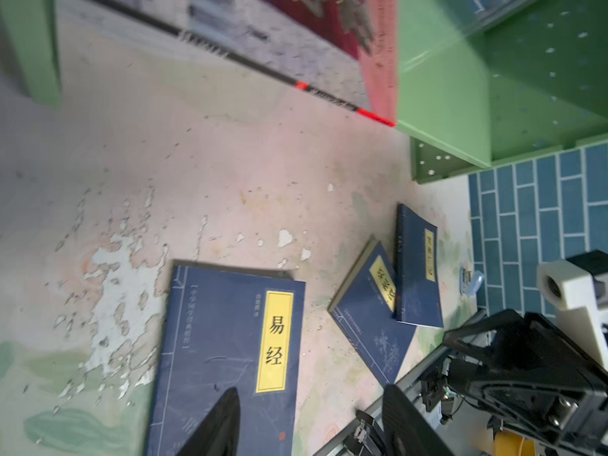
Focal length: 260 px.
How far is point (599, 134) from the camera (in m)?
0.31
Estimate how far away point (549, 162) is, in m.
0.62
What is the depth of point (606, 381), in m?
0.20
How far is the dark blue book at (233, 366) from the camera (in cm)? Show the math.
True span ≈ 13.0 cm
Opposite edges: (159, 359), (297, 372)
Span in pixels = √((297 - 159)² + (372 - 359)²) = 139 px
Distance = focal length · true span / span in pixels = 260 · 13.0 / 139 = 24.3 cm
